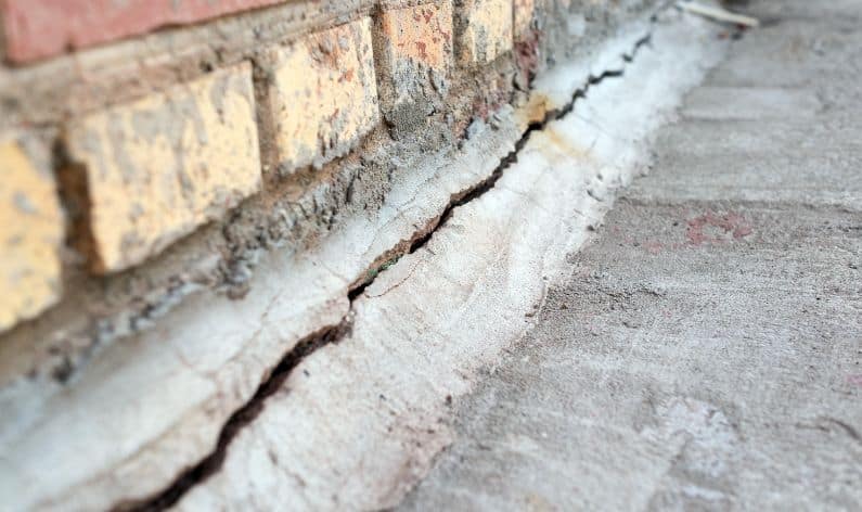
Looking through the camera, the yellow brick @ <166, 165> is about 707 millimeters away.
